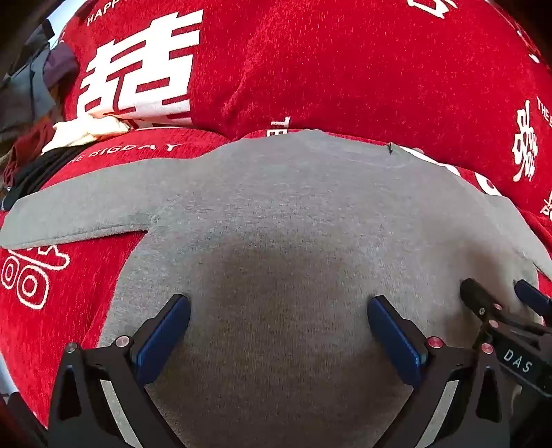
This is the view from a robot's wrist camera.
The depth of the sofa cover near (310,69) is 0.245 metres.
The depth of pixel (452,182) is 0.234 metres.
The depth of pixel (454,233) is 0.165 metres.
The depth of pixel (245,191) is 0.199 metres.
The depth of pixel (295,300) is 0.125 metres.
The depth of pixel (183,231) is 0.162 metres.
